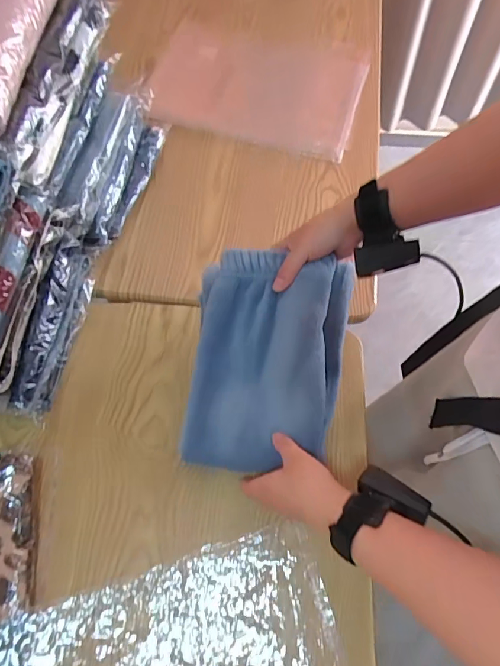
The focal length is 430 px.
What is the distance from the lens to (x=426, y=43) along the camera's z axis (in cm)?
144.9

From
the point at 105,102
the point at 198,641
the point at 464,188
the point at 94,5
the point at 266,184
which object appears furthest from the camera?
the point at 266,184

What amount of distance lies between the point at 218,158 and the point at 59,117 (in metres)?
0.272

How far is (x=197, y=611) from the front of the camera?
1.565 feet

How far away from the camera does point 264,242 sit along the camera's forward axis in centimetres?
70.9

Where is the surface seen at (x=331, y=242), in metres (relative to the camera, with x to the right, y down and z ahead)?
(0.093, -0.102, 0.484)

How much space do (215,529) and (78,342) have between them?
31.6 cm

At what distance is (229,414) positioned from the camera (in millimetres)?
496

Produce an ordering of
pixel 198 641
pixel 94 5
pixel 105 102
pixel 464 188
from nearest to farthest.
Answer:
pixel 464 188 < pixel 198 641 < pixel 94 5 < pixel 105 102

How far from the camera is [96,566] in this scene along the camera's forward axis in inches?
19.24

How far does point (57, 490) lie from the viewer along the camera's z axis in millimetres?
538

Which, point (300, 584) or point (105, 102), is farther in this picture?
point (105, 102)

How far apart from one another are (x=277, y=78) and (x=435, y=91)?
3.135ft

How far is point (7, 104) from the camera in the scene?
436 mm

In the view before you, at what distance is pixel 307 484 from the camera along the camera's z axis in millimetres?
409

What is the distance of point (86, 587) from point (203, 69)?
0.943 meters

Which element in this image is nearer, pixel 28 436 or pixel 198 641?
pixel 198 641

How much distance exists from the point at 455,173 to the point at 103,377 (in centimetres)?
49.2

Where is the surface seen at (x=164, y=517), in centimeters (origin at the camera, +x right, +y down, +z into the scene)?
(-10.4, 22.6, 51.6)

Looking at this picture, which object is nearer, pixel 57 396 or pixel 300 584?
pixel 300 584

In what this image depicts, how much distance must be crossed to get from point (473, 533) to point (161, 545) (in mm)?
345

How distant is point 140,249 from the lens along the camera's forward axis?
687 millimetres

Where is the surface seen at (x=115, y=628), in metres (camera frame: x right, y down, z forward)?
(-0.149, 0.329, 0.465)
